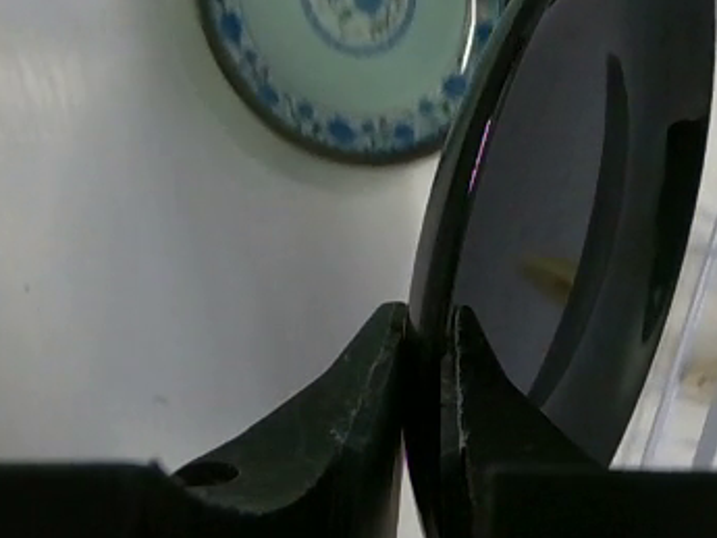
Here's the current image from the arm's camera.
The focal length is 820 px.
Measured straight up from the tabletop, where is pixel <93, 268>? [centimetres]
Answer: 0.0 cm.
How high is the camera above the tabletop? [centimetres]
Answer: 32.3 cm.
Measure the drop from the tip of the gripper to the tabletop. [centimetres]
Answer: 19.8 cm.
